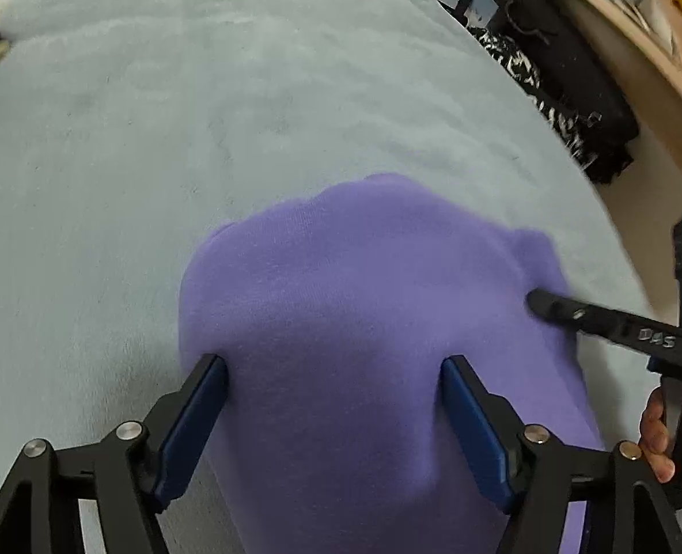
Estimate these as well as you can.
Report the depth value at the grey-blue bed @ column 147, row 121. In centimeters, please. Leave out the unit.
21.6

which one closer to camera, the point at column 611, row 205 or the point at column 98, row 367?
point at column 98, row 367

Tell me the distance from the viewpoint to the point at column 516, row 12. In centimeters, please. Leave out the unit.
63.5

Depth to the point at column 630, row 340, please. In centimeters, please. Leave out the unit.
12.6

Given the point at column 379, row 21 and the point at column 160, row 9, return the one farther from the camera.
point at column 379, row 21

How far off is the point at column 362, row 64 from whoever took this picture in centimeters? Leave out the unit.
33.8

